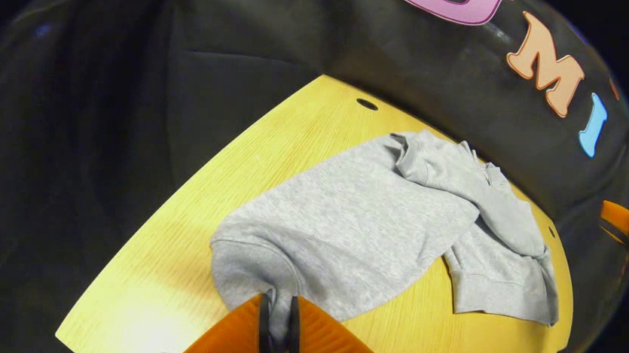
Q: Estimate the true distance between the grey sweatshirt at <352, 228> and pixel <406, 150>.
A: 199 mm
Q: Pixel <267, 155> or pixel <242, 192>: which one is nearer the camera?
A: Pixel <242, 192>
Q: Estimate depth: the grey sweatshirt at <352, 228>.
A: 212 mm
